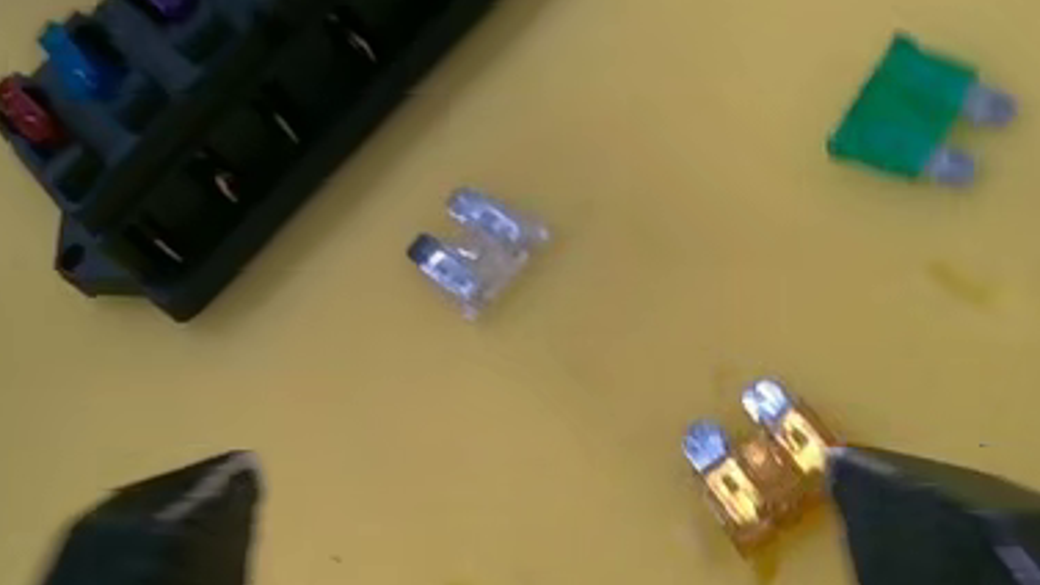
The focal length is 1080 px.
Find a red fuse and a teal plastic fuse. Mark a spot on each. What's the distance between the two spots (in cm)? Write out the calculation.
Red fuse: at (17, 106), depth ≈ 18.0 cm
Teal plastic fuse: at (920, 92), depth ≈ 14.3 cm
Gap across the image ≈ 13.6 cm
Depth gap = 18.0 − 14.3 = 3.7 cm
Straight-line distance = √(gap across the image² + depth gap²) = √(13.6² + 3.7²) = 14.1 cm
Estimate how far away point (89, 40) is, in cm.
18.3
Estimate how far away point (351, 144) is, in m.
0.189
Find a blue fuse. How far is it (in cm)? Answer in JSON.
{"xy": [92, 73], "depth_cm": 17.7}
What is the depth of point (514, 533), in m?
0.149
